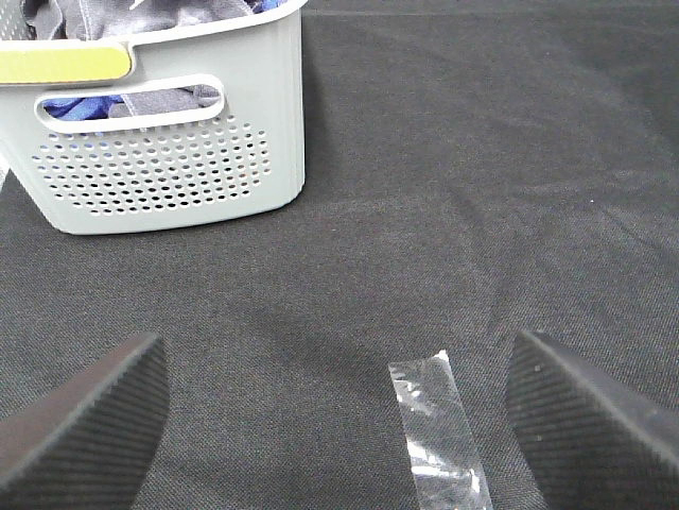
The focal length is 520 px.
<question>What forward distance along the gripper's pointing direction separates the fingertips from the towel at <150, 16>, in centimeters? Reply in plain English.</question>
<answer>To be level with the towel at <150, 16>, the gripper must still advance 40.6 cm.</answer>
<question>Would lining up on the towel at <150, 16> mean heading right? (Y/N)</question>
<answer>N.</answer>
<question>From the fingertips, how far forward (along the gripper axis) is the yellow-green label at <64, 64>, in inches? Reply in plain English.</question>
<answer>Along the gripper's pointing direction, the yellow-green label at <64, 64> lies ahead of the fingertips by 9.0 in.</answer>
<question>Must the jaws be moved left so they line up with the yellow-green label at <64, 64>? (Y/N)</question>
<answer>Y.</answer>
